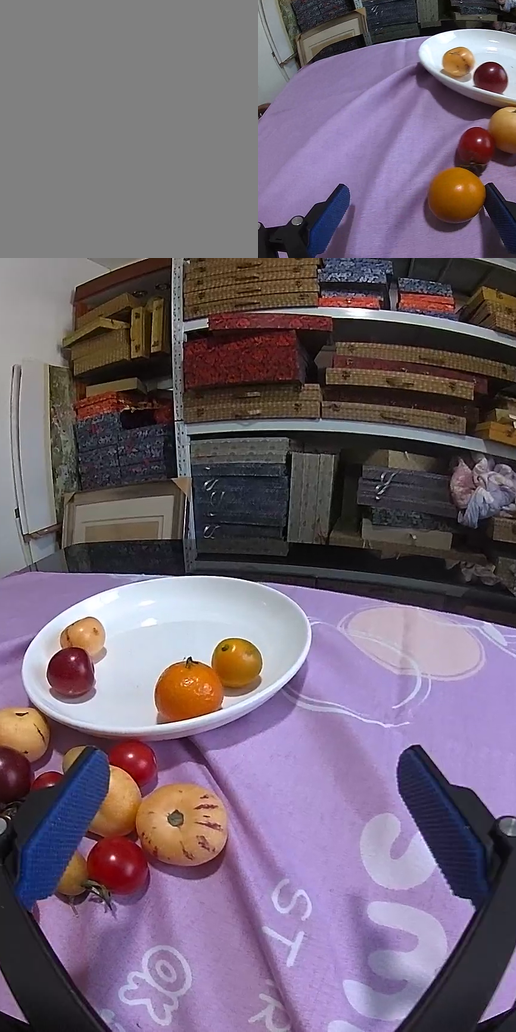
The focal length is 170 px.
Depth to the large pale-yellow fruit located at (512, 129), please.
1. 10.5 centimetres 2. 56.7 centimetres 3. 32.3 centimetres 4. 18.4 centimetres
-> 1
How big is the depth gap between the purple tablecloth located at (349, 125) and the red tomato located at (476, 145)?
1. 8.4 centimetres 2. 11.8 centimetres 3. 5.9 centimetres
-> 1
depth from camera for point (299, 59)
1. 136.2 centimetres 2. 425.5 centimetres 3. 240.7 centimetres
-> 1
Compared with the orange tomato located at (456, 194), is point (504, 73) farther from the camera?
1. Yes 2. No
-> 1
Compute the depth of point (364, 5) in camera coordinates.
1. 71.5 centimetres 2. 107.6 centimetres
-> 2
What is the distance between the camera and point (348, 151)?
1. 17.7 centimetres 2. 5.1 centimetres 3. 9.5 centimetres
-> 1
